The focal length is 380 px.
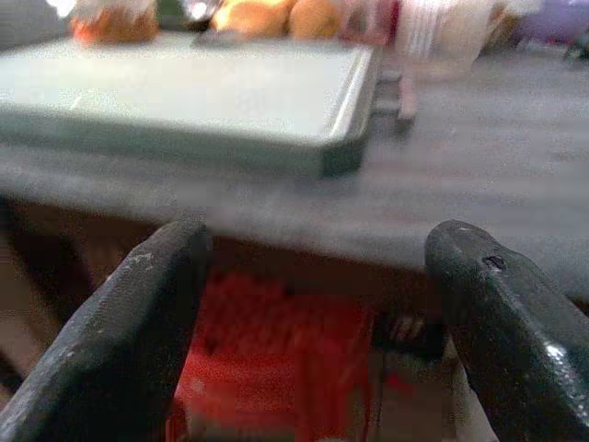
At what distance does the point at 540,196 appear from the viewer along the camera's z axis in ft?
0.643

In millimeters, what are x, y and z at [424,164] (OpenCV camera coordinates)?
(74, -34, 223)

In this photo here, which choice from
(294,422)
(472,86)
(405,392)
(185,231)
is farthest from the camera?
(405,392)

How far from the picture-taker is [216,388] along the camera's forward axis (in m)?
0.410

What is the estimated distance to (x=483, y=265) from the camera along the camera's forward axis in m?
0.074

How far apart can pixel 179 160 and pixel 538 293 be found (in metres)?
0.200

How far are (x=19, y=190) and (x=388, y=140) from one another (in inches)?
8.97

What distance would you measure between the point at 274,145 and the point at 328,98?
0.234 feet

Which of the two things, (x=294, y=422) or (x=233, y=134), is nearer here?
(x=233, y=134)

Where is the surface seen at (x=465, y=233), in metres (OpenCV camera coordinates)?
(0.039, 0.003, 0.088)

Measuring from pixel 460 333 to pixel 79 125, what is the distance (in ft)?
0.805

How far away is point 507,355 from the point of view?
6.5cm

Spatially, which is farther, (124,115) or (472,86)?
(472,86)

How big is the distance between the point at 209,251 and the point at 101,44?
400mm

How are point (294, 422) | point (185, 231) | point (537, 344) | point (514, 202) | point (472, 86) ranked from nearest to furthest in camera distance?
point (537, 344), point (185, 231), point (514, 202), point (472, 86), point (294, 422)

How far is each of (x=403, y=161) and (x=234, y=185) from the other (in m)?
0.101

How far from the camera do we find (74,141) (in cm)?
23.9

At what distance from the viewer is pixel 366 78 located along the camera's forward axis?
294 mm

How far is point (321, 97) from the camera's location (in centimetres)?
25.9

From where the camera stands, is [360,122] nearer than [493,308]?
No

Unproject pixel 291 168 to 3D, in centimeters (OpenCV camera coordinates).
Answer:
(-0.5, -3.0, 21.3)

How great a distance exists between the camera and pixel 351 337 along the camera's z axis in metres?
0.433

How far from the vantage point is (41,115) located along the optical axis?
9.35 inches
